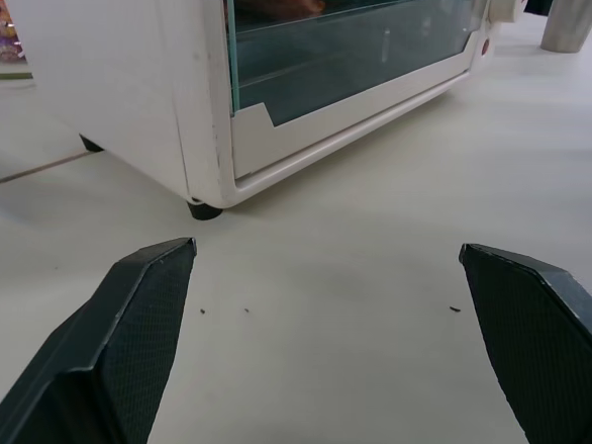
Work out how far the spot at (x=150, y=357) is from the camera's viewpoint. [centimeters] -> Its depth is about 7.3 cm.
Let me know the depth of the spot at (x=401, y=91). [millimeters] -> Approximately 278 mm.
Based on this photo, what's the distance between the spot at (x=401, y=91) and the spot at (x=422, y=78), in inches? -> Around 1.2 in.
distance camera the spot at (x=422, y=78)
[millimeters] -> Close to 293 mm.
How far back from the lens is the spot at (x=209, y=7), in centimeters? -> It's about 14.5 cm away.
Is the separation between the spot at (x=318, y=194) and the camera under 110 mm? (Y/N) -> N
